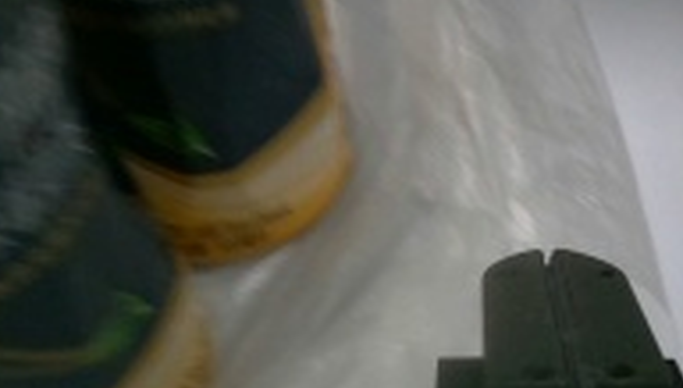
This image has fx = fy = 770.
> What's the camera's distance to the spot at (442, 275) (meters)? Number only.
0.169
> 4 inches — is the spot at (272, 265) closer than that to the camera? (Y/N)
N
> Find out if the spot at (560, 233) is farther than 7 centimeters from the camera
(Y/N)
Y
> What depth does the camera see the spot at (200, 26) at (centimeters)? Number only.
12.8
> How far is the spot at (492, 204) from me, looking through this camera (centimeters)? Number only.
18.0
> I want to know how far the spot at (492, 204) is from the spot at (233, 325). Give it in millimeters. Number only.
65
